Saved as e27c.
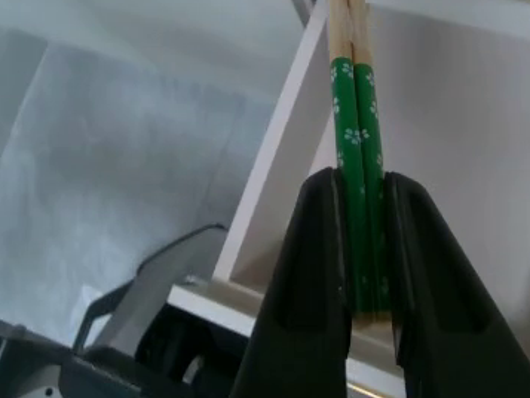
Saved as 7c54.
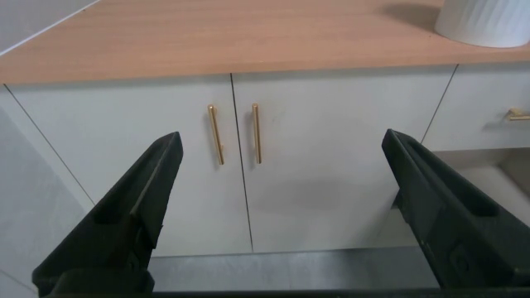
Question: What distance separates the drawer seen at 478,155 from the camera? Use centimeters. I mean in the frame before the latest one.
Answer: Maybe 57.6 cm.

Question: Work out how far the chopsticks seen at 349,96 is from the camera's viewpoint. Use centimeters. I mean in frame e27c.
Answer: Its depth is about 13.9 cm.

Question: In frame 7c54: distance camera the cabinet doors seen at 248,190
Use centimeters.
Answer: I'd estimate 66.6 cm.

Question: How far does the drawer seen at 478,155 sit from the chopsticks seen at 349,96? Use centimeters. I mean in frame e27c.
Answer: 50.0 cm or so.

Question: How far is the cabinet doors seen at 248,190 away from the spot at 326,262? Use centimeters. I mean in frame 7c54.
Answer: Best guess: 51.6 cm.

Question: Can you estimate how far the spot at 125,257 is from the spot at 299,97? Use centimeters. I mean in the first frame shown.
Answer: approx 76.6 cm

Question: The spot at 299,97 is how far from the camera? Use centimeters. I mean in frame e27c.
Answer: It's about 51.9 cm away.

